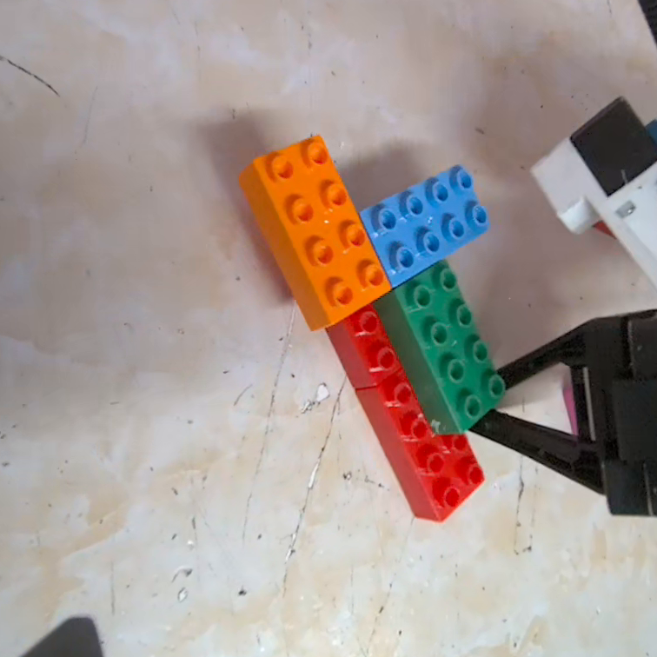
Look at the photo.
(1) Hey, how wide's the orange brick at (292, 181)?
Solution: 3.5cm
(2) wondering how long the orange brick at (292, 181) is
Solution: 6.1cm
(3) Do you know how wide the green brick at (425, 315) is?
Solution: 3.5cm
(4) Please estimate the real-world length of the green brick at (425, 315), taking its longest visible dimension.
Solution: 6.3cm
(5) Estimate the blue brick at (425, 221)'s real width, not how big it looks in the image.
Solution: 3.1cm
(6) What distance is there between the green brick at (425, 315) and the orange brick at (292, 181)?
Solution: 7.3cm
